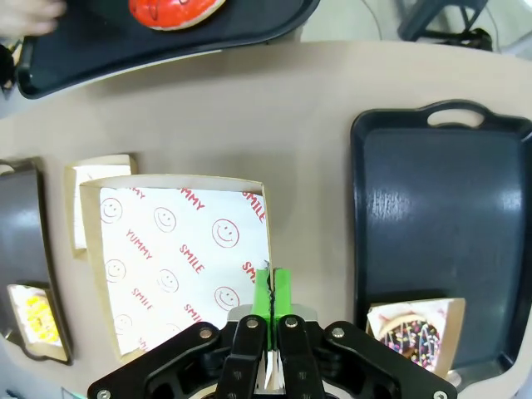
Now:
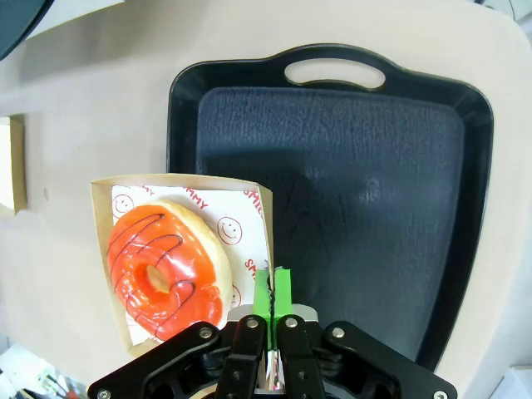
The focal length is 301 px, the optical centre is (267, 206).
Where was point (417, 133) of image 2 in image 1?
[500, 153]
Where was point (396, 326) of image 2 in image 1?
[499, 288]
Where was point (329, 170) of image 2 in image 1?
[457, 185]
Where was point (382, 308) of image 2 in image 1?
[491, 276]
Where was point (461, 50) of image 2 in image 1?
[514, 94]
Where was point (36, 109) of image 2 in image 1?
[159, 146]
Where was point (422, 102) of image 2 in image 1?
[500, 133]
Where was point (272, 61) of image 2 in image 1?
[423, 111]
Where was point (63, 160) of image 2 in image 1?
hidden
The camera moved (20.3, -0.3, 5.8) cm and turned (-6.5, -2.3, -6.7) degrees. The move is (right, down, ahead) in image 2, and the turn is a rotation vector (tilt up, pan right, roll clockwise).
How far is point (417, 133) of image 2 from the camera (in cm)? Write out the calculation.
Same point in image 1: (500, 153)
Lens distortion: too large to triangulate
Estimated depth: about 23.6 cm
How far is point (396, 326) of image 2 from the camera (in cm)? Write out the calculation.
Same point in image 1: (499, 288)
Lens distortion: too large to triangulate
Estimated depth: about 27.4 cm
